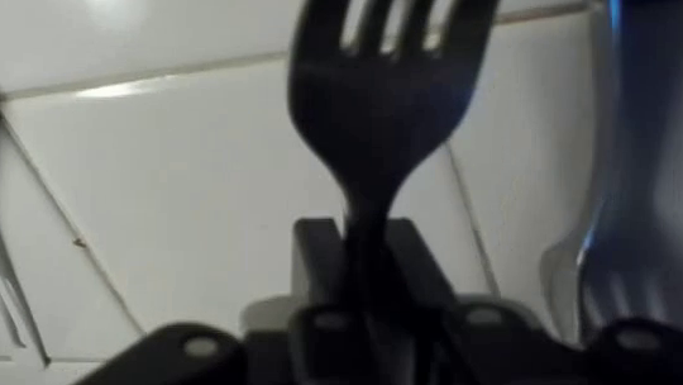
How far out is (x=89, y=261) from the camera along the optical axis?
0.859ft

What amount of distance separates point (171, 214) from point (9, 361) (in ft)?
0.40

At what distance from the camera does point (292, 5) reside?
18.2 cm

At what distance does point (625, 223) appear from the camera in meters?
0.20

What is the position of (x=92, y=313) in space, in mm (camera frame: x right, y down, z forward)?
(-77, 38, 281)

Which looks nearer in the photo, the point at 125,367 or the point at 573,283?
the point at 125,367

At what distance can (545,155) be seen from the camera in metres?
0.20

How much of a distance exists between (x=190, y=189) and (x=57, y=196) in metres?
0.04

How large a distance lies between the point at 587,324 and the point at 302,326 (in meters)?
0.12

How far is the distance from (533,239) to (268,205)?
0.06 meters

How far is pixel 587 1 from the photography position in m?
0.17

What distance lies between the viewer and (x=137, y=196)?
0.23 meters

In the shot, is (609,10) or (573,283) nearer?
(609,10)

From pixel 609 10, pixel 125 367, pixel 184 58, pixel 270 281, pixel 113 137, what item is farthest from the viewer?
pixel 270 281

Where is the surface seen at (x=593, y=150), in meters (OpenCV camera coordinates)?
(0.049, -0.009, 0.193)

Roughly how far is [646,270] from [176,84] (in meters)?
0.11

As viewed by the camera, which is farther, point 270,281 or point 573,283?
point 270,281

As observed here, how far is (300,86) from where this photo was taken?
0.14 m

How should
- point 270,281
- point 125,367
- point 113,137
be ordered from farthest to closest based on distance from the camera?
point 270,281 > point 113,137 > point 125,367

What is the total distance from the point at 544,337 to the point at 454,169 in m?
0.08

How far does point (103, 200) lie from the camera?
240 mm

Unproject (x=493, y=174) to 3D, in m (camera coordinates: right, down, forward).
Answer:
(0.031, -0.004, 0.203)

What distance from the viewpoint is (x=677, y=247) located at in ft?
0.68
